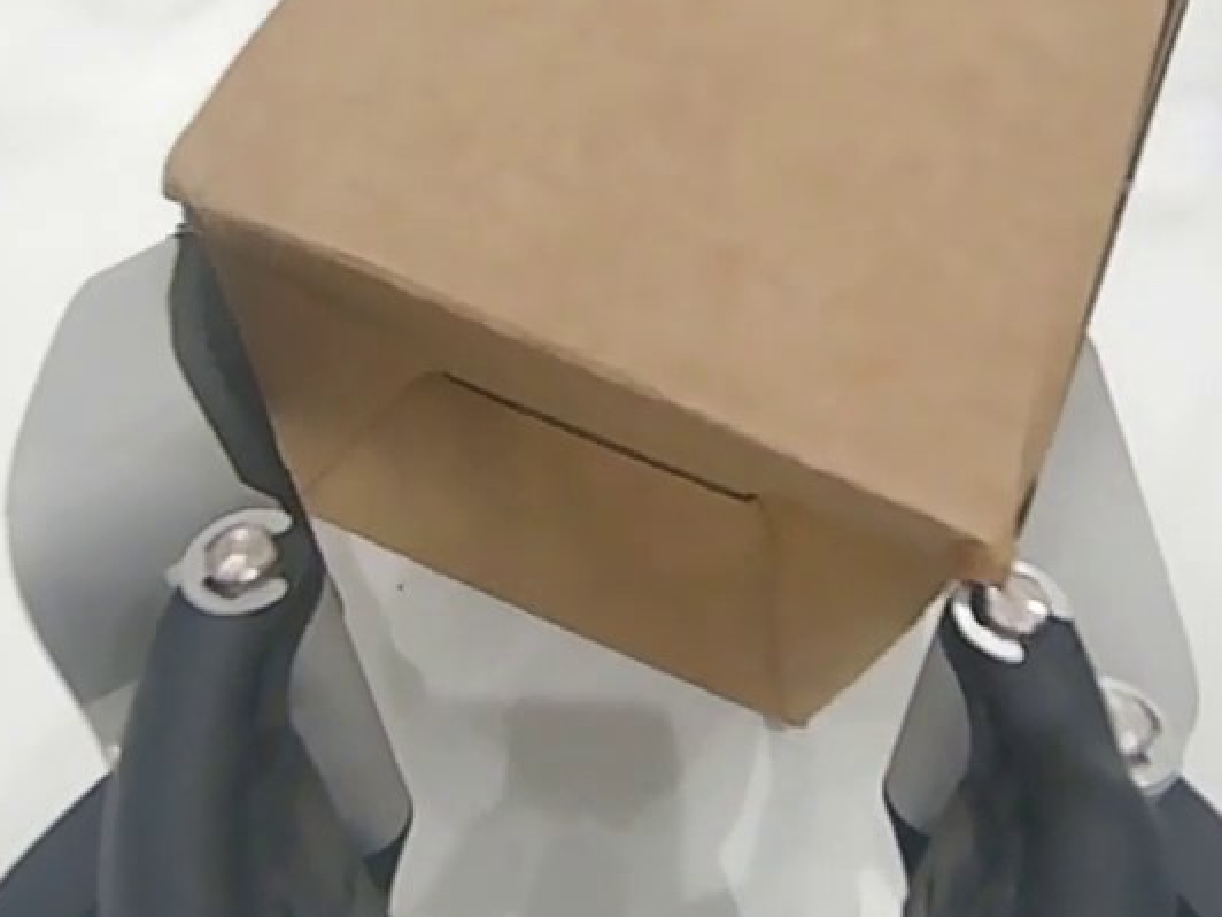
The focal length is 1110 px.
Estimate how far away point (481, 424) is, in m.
0.11
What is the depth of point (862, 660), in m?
0.12
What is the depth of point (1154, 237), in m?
0.21
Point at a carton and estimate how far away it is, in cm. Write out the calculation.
Position in the image: (685, 143)
Opposite edges: (237, 56), (1086, 328)
Span in the image = √((1086 − 237)² + (328 − 56)²) = 892 px
Actual span ≈ 8.3 cm
Distance = focal length × actual span / span in the image = 1110 × 8.3 / 892 = 10.3 cm
